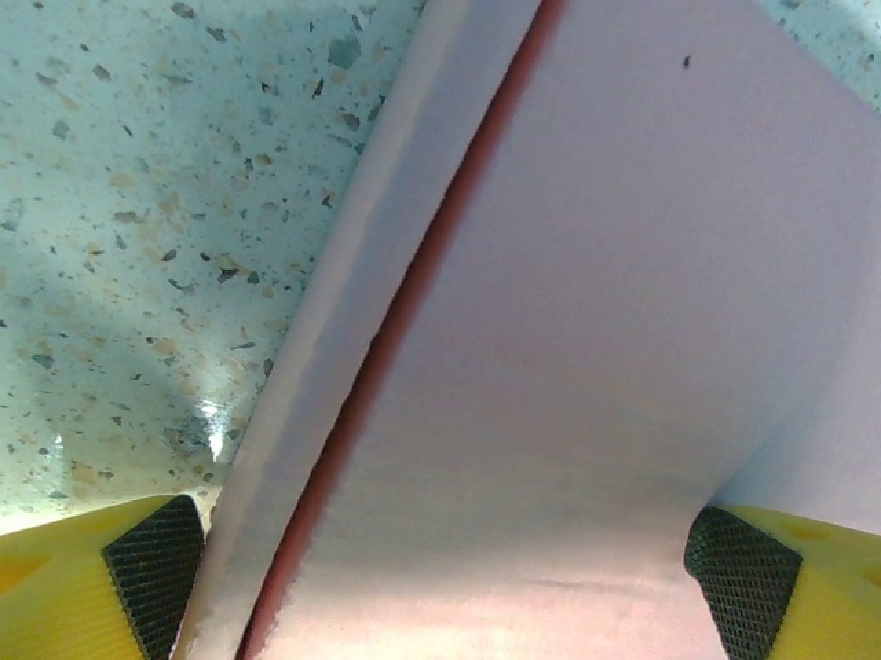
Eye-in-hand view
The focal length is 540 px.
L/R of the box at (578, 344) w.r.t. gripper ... right
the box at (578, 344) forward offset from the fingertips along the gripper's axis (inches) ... 0.8
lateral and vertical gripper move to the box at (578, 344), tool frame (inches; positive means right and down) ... 1.0, -1.0
